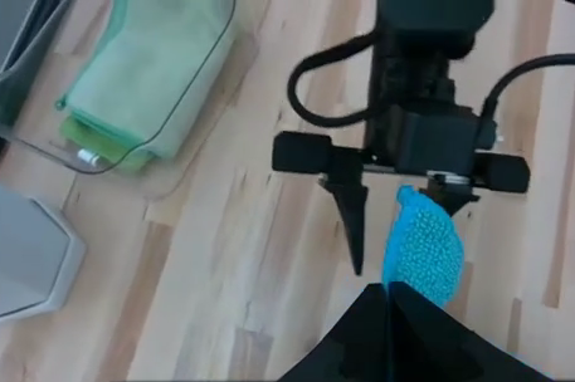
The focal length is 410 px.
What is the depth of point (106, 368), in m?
0.399
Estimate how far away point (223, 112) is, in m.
0.461
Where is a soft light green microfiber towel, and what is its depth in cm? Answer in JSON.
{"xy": [135, 98], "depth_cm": 42.0}
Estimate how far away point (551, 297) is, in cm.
40.4
